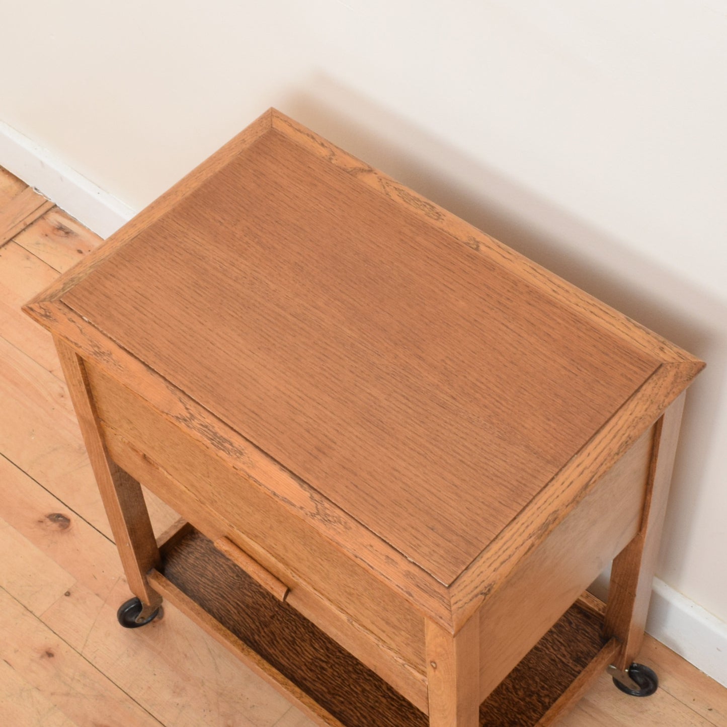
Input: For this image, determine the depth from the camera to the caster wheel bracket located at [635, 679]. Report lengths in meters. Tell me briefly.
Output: About 1.62 meters from the camera.
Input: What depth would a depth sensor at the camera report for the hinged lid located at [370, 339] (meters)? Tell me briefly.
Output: Estimated at 1.28 meters.
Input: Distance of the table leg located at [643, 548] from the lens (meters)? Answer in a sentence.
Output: The depth is 1.43 meters.
